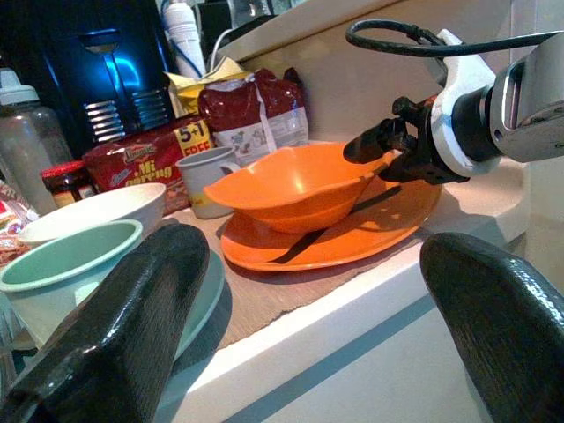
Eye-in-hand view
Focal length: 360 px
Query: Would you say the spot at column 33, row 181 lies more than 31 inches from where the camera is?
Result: no
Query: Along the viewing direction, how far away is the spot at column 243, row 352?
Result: 8.8 inches
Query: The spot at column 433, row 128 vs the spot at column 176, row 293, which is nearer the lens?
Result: the spot at column 176, row 293
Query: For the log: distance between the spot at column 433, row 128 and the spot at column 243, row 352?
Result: 7.4 inches
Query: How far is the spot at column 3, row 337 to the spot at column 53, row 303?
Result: 5.6 inches
